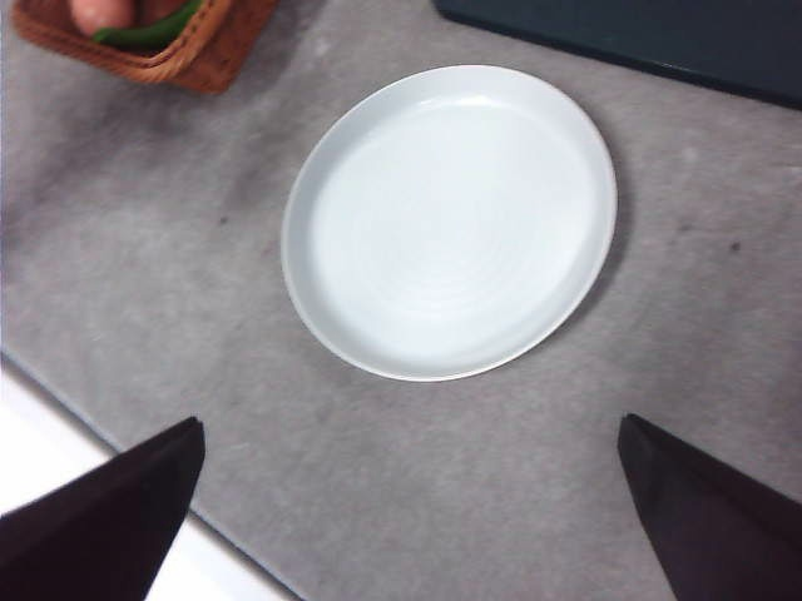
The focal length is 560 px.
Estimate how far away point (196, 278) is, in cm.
37.1
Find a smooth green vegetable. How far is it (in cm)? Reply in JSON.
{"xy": [154, 36], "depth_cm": 38.5}
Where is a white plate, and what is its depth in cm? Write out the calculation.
Position in the image: (449, 218)
Edge pixels: (325, 345), (571, 100)
Size in the image = √((571 − 325)² + (345 − 100)²) = 347 px
Real size ≈ 18.8 cm
Distance from the camera = focal length × real size ÷ size in the image = 560 × 18.8 ÷ 347 = 30.3 cm
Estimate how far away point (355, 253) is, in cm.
33.5
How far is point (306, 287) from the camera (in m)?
0.33
